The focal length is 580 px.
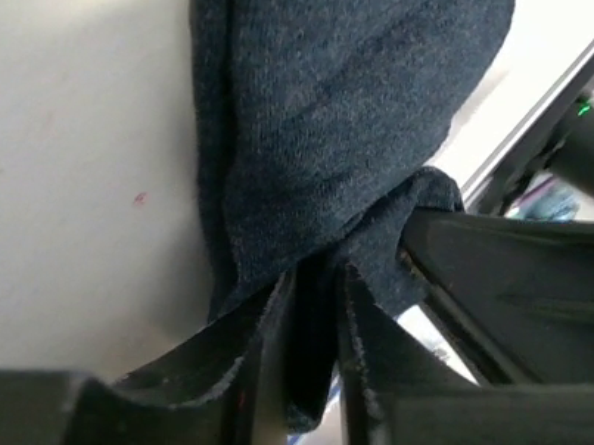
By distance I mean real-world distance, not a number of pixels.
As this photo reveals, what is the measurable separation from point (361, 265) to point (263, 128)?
61mm

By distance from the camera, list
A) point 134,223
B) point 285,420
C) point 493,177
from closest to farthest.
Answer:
point 134,223 → point 285,420 → point 493,177

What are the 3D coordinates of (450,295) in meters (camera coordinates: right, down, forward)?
(0.043, 0.020, 0.158)

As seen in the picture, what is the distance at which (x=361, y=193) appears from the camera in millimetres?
134

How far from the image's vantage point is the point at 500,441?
3.0 centimetres

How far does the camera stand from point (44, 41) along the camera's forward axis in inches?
2.53

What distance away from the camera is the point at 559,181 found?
0.447 meters

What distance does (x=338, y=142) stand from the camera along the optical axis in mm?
118

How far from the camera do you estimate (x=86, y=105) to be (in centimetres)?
7.4

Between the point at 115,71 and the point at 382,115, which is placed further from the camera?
the point at 382,115

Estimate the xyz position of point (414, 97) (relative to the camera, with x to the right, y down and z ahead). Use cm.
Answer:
(2.7, -2.9, 13.1)

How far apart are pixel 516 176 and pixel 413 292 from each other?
0.231m

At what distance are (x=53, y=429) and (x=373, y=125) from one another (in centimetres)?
10.1

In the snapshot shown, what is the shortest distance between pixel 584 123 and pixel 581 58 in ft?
0.148

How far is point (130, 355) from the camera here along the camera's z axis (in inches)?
4.81

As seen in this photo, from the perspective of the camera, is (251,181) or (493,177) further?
(493,177)

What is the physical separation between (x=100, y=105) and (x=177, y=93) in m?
0.013

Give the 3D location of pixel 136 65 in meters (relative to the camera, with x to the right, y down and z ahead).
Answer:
(-0.021, -0.020, 0.076)

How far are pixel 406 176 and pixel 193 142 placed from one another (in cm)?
7.6

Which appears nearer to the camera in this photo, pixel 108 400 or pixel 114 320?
pixel 108 400

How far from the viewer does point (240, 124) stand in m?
0.099

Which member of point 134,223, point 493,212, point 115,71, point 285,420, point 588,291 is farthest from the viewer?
point 493,212

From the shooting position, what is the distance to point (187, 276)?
0.400ft
